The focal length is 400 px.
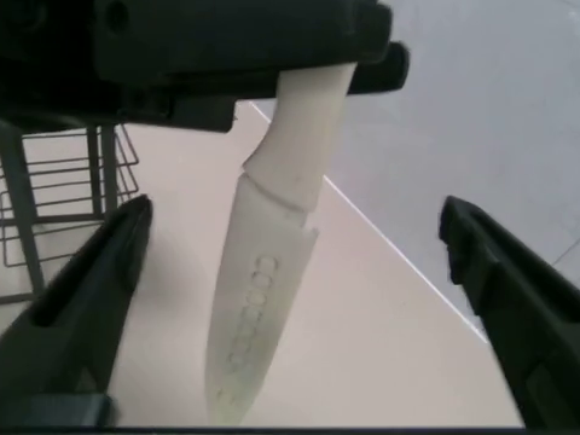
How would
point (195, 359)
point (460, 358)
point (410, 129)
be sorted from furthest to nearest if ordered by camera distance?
1. point (410, 129)
2. point (460, 358)
3. point (195, 359)

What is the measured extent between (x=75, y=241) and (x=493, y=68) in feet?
1.819

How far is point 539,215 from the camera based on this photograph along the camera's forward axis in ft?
1.638

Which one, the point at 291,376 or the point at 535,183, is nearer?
the point at 291,376

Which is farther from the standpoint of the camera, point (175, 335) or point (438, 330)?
point (438, 330)

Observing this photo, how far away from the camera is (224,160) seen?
2.113 ft

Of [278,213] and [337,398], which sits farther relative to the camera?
[337,398]

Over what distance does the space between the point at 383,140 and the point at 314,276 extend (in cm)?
29.4

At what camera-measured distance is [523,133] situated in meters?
0.497

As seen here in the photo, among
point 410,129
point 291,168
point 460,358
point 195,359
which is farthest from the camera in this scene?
point 410,129

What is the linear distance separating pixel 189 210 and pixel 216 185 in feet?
0.242

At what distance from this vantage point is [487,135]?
533 millimetres

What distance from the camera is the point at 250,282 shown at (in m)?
0.104

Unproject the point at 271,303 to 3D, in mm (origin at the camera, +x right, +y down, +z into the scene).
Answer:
(-5, 23, 108)

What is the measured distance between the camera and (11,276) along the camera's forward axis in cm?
39.2

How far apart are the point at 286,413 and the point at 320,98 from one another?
1.152 feet

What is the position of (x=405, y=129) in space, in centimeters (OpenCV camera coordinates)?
(18.3, -14.1, 64.1)

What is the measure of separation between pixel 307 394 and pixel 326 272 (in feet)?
0.552

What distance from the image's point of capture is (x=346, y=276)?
52.6cm

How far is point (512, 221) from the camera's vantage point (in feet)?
1.723

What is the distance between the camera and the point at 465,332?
512 millimetres

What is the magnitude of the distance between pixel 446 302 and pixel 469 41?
0.349 metres

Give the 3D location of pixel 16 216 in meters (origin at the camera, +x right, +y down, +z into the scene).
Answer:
(-0.232, -0.001, 0.324)
